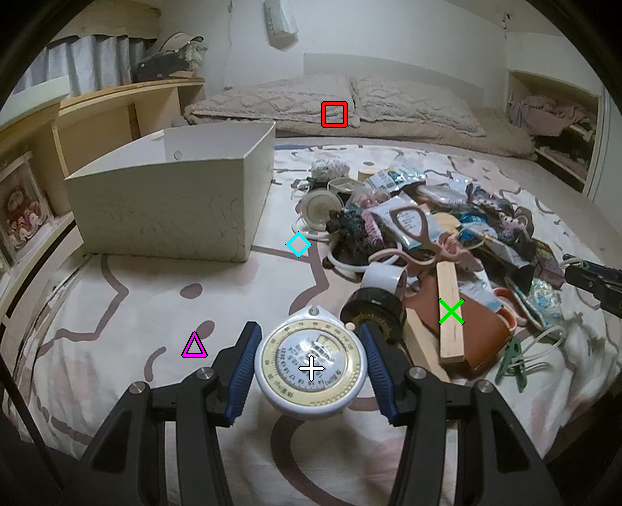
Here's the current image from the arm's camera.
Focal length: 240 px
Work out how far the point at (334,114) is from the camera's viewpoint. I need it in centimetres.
81.0 cm
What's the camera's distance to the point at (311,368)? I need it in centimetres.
9.3 cm
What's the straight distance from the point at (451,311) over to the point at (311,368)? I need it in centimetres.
12.9 cm
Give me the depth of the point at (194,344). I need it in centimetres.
16.5 cm
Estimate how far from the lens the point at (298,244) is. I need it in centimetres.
28.1 cm
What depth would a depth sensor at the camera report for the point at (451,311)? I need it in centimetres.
16.0 cm
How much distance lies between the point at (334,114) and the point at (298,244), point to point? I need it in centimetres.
79.3 cm
